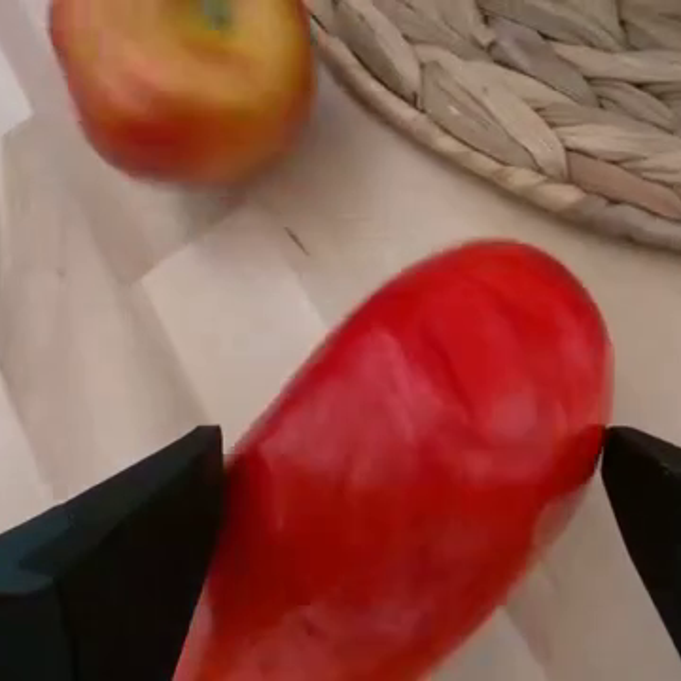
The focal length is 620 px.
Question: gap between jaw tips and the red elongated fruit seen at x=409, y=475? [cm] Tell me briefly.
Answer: roughly 1.5 centimeters

